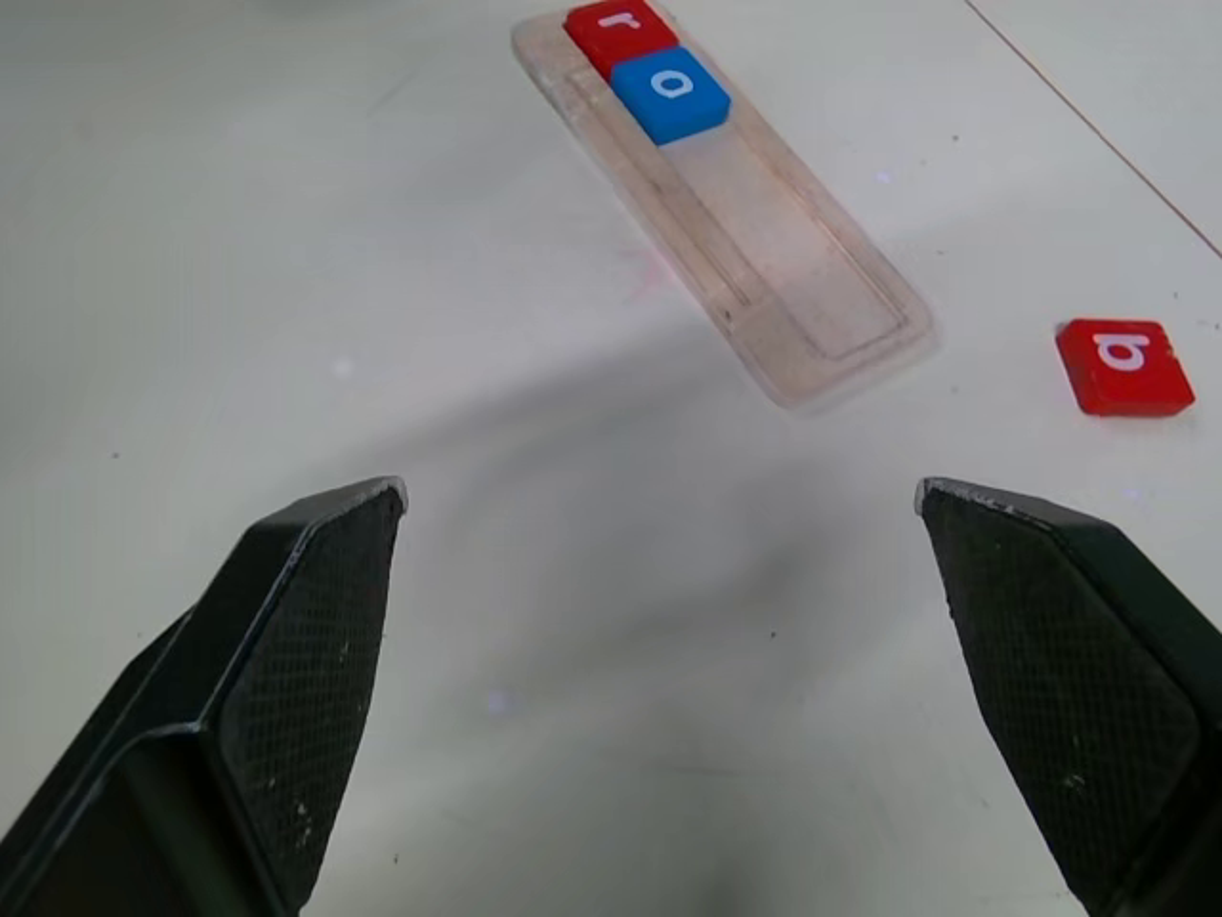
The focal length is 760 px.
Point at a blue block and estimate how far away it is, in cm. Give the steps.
Pixel: (676, 100)
Endpoints: (642, 57), (700, 131)
Span in the image = sqrt((700 - 642)^2 + (131 - 57)^2) = 94 px
Physical span ≈ 3.6 cm
Depth = focal length * physical span / span in the image = 760 * 3.6 / 94 = 29.1 cm
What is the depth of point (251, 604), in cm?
6.4
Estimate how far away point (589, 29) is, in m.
0.279
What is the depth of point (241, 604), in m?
0.064
